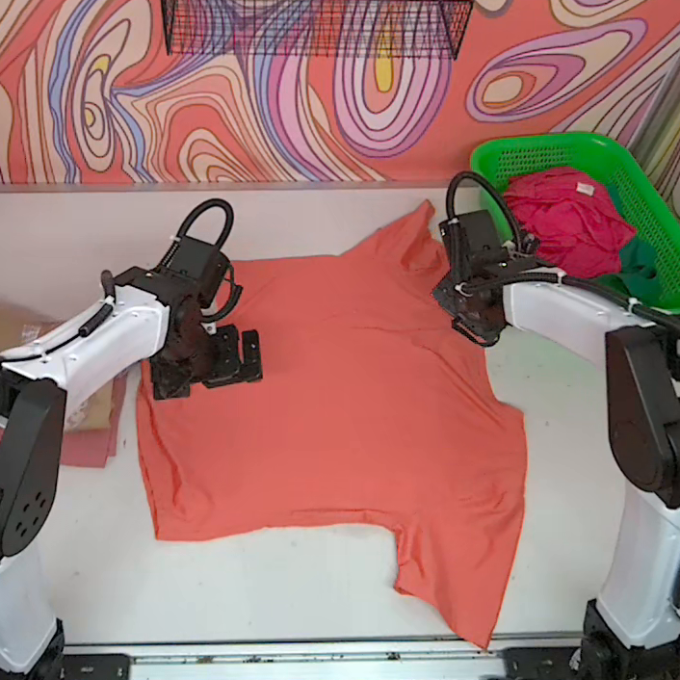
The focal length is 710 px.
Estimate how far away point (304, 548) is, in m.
0.850
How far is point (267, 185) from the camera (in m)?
1.288
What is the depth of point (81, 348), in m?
0.565
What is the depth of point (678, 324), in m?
0.570
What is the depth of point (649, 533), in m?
0.583
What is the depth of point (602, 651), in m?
0.663
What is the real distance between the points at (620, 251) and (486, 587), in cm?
56.0
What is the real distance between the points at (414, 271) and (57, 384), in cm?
71.9
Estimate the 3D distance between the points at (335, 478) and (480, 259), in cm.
33.2
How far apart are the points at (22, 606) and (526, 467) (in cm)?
63.0
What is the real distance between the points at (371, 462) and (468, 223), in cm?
32.9
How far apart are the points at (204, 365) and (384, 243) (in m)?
0.441
